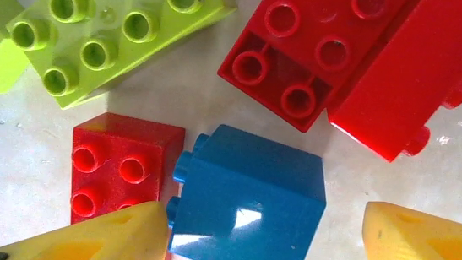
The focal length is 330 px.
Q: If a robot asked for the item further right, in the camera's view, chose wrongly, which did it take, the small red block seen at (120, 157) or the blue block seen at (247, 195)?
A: the small red block
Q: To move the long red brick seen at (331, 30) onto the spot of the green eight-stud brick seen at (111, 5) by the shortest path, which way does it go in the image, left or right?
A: left
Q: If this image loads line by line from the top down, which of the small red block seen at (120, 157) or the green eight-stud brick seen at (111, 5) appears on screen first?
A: the green eight-stud brick
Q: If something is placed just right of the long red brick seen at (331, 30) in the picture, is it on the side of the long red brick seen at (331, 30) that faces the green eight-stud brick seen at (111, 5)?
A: no
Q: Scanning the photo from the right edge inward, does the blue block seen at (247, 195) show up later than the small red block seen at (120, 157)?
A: no
